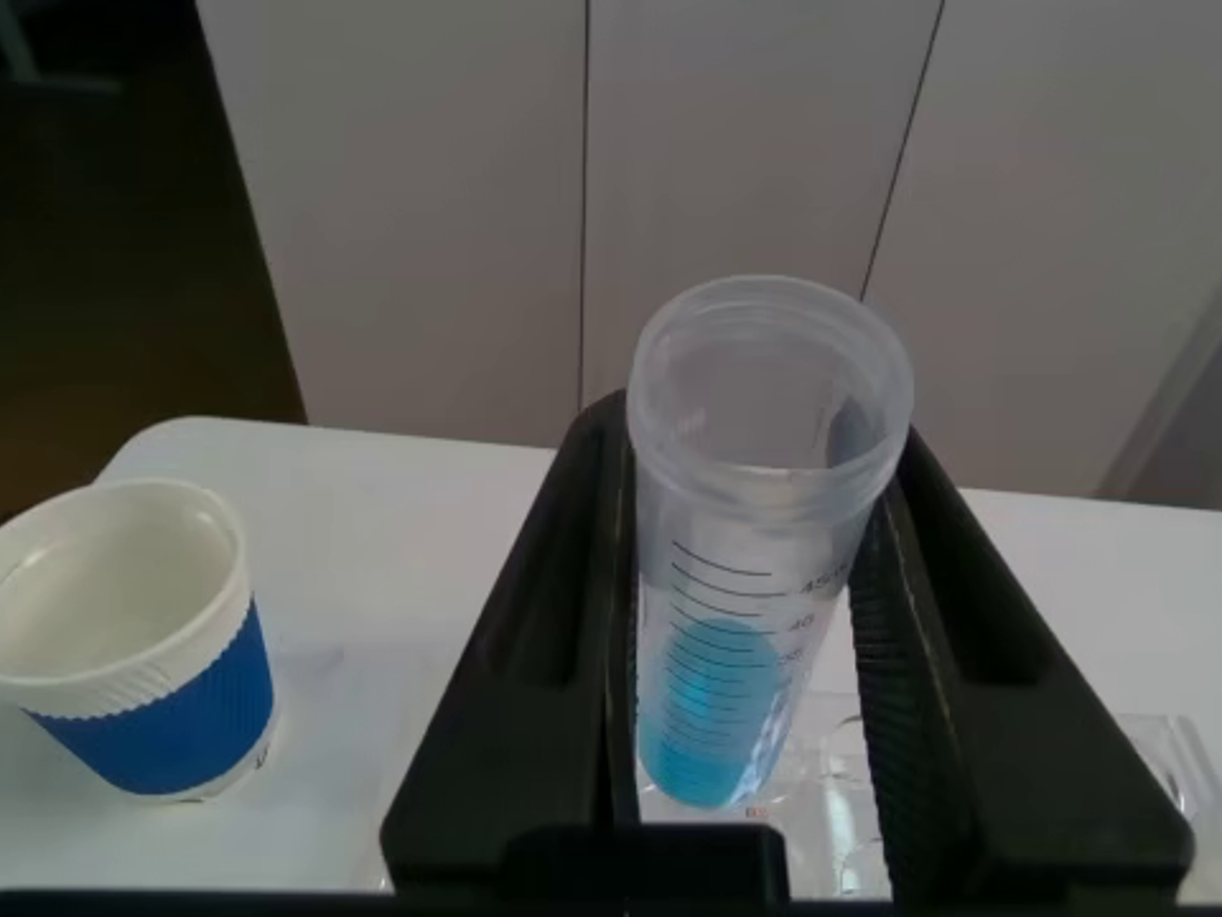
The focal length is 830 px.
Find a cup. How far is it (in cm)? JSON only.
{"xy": [100, 625], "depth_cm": 24.0}
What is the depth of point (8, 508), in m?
1.379
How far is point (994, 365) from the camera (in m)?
1.033
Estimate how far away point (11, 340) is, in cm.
170.6
